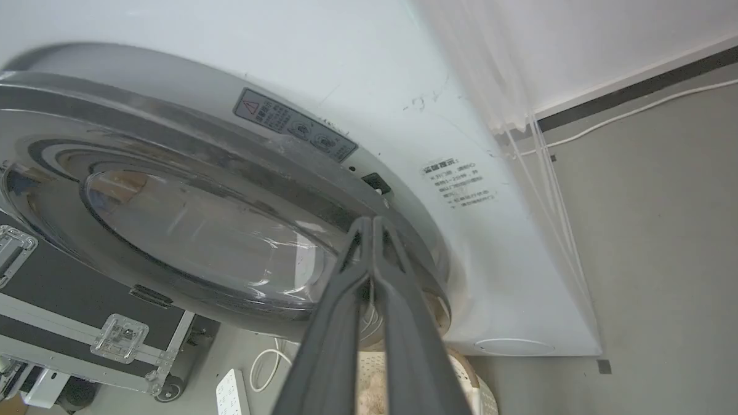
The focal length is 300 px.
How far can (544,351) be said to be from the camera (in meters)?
0.45

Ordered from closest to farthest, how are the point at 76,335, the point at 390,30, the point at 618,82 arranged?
1. the point at 390,30
2. the point at 618,82
3. the point at 76,335

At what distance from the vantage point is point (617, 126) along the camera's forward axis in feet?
2.13

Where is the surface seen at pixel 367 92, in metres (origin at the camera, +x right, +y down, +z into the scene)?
(-0.001, -0.055, 0.145)

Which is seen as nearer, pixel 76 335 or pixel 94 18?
pixel 94 18

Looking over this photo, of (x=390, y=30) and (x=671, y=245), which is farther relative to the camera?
(x=671, y=245)

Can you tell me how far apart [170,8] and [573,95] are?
2.589 ft

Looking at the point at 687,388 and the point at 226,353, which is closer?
the point at 687,388

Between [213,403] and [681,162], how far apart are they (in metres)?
1.40

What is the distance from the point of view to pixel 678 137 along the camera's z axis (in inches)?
22.06

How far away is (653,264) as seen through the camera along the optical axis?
48.4 cm

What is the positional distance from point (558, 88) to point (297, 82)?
0.72 m

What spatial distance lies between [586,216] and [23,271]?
1216 mm

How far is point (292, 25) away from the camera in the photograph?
0.13 meters

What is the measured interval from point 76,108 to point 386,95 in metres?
0.14

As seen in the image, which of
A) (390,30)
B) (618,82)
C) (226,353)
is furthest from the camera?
(226,353)

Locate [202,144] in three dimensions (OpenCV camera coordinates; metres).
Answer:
(-0.070, -0.027, 0.126)

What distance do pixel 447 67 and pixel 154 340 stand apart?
1.10m

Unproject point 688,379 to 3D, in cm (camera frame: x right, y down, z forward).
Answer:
(43.1, 23.2, 38.7)

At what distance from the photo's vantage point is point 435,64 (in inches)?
4.98

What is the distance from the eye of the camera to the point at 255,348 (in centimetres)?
102.5

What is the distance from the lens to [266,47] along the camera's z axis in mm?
135

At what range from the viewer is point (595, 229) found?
0.57 metres
